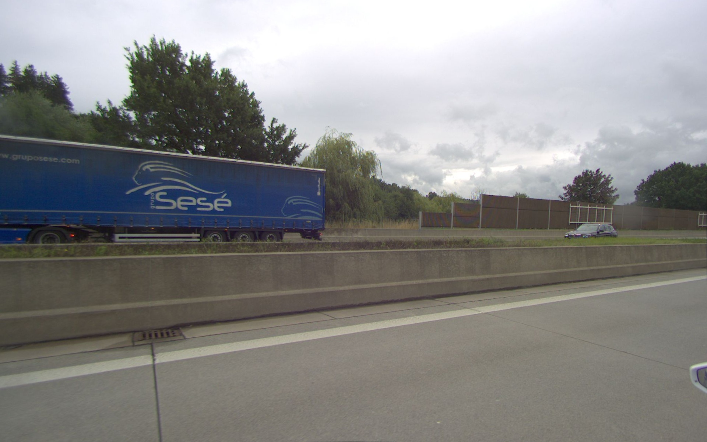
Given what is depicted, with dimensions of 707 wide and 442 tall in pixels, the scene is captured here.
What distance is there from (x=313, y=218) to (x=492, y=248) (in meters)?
11.7

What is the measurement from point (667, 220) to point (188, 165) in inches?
2976

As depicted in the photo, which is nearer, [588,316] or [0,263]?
[0,263]

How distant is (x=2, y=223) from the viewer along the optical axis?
10278 mm

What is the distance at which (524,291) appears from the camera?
26.3 ft

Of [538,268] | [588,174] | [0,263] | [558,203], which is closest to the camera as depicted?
[0,263]

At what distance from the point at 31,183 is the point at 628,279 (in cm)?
2003

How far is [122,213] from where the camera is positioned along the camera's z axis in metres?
14.7

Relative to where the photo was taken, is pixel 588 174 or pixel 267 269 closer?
pixel 267 269

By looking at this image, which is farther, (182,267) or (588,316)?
(588,316)

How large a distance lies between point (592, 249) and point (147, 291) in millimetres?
11934

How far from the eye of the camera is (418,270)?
759 cm

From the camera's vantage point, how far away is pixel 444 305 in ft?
21.1

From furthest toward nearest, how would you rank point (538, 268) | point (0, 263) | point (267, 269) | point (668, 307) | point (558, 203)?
point (558, 203) > point (538, 268) > point (668, 307) > point (267, 269) > point (0, 263)

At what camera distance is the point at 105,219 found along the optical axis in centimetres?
1442

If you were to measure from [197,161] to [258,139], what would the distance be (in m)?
14.0

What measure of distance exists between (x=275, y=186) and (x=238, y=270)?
12.7 metres

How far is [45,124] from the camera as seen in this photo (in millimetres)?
27281

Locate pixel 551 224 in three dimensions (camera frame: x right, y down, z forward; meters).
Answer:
(23.74, 0.04, 44.15)

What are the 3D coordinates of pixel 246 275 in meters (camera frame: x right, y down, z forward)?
(-1.73, 0.79, 5.74)

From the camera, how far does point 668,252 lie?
14054 mm

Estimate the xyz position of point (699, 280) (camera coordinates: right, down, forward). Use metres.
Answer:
(9.71, 1.54, 10.25)

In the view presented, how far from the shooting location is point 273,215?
18.0m
